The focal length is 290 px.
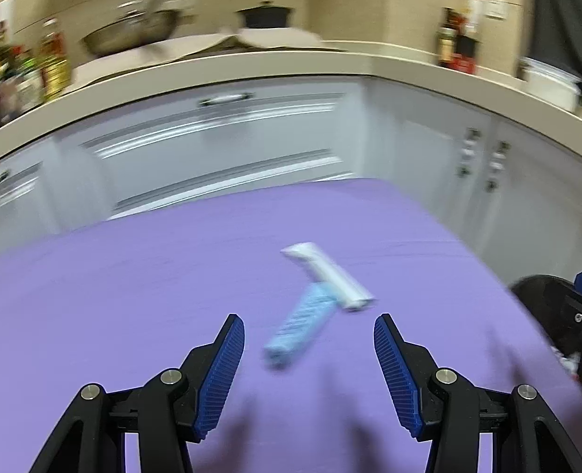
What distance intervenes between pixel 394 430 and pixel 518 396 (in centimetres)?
10.8

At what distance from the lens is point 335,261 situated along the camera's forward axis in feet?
0.853

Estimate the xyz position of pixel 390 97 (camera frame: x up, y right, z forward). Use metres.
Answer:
(0.377, 0.260, 0.679)

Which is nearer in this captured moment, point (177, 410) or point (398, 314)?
point (177, 410)

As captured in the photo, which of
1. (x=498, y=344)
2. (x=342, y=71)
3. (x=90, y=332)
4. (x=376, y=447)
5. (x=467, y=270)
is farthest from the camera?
(x=342, y=71)

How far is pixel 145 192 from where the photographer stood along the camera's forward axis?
0.612 m

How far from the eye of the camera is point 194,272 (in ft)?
0.830

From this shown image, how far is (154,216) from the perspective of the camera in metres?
0.329

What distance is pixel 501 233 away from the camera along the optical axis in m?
0.509

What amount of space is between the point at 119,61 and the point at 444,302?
0.807 metres

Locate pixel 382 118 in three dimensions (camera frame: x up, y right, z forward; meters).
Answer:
(0.335, 0.250, 0.733)

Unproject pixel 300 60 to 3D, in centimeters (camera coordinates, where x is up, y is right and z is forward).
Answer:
(41.8, 1.6, 59.2)

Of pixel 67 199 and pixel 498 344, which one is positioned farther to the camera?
pixel 67 199

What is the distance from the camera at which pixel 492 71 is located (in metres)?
0.761

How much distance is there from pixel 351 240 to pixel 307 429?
0.184 meters

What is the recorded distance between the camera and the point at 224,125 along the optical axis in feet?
2.030

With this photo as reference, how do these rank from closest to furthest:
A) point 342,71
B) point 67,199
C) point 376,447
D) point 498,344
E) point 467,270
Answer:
point 376,447 < point 498,344 < point 467,270 < point 67,199 < point 342,71

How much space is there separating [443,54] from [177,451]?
1.100m

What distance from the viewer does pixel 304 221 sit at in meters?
0.310

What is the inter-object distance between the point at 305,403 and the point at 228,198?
26.1 cm

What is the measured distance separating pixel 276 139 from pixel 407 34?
0.608m

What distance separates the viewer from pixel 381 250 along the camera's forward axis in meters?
0.271

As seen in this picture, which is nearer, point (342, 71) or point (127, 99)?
point (127, 99)
